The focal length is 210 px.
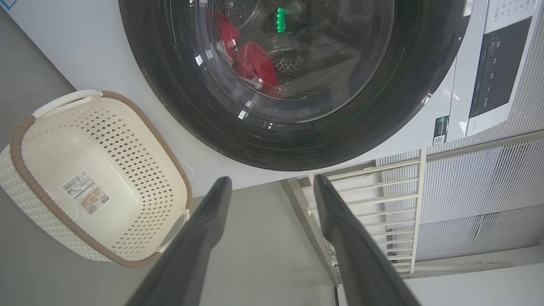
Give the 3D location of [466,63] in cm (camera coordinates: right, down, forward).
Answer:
(32.1, -14.2, 32.1)

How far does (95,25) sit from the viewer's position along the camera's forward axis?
329 mm

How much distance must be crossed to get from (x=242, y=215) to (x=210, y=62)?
743 millimetres

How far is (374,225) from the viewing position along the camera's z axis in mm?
1936

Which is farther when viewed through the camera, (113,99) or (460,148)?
(460,148)

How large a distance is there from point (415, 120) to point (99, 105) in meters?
0.595

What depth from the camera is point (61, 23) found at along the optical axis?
0.330m

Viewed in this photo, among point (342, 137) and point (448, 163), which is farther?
point (448, 163)

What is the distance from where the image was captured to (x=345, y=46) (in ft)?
1.166

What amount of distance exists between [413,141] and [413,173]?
4.539 feet

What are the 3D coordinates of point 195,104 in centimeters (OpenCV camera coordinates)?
(-13.7, -8.0, 36.6)

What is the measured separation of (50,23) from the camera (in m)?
0.332

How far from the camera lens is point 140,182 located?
48.8 cm

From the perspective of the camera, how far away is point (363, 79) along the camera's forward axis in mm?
347

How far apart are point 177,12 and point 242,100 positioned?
17.5 centimetres

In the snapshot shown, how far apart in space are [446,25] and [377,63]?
94 mm

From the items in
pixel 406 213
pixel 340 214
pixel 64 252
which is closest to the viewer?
pixel 340 214

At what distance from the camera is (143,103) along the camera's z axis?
0.417 m

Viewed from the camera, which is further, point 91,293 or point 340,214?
point 91,293

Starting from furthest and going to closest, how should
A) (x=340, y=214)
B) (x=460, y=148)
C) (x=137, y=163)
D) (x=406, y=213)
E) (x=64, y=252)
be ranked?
(x=406, y=213) → (x=460, y=148) → (x=137, y=163) → (x=64, y=252) → (x=340, y=214)

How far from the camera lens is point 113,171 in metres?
0.461

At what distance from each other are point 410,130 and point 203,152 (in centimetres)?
44.7

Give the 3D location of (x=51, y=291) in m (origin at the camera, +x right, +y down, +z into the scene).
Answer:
(-0.365, 0.235, 0.310)
